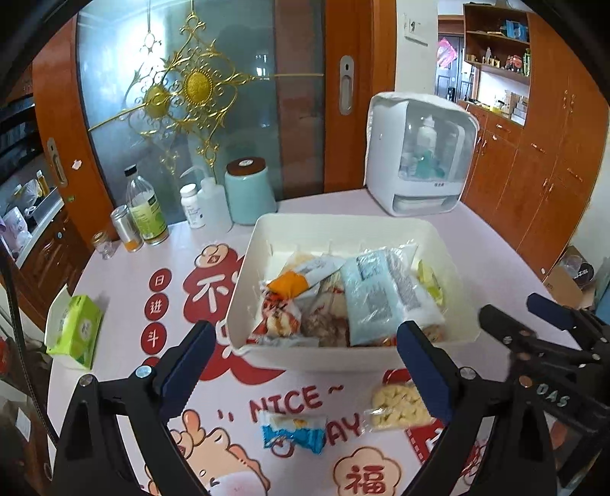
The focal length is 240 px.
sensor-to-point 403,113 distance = 36 centimeters
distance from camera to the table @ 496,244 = 47 centimeters
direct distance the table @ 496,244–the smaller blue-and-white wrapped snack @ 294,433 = 63 centimeters
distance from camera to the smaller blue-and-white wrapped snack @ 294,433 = 21 centimeters
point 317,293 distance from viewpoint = 33 centimeters
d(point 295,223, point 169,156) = 38 centimeters
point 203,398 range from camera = 25 centimeters
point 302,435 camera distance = 21 centimeters
